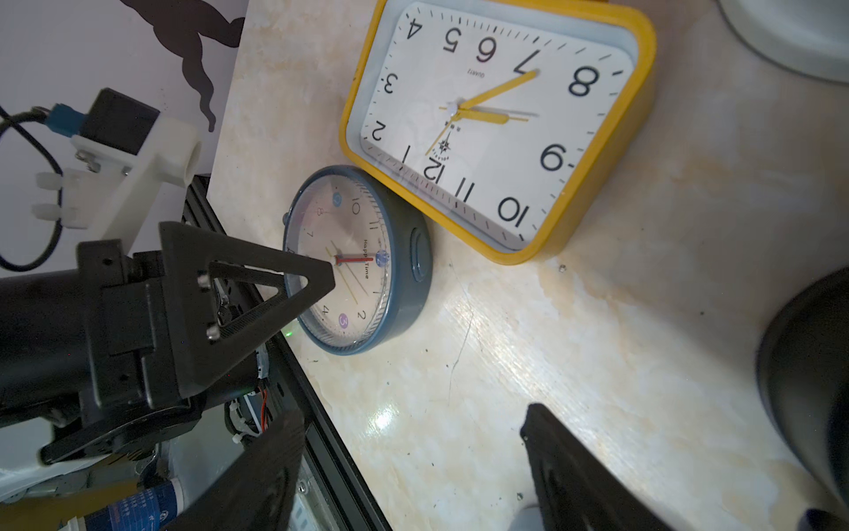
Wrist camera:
[INFO] L/R of the clock near x=352, y=225 w.r.t. gripper: Left.
[INFO] the clock near x=352, y=225 forward separation from the jaw tips along the tool axis: 0.127 m.
[INFO] wrist-cam vertical offset from the gripper axis to the clock near x=352, y=225: Up 0.014 m.
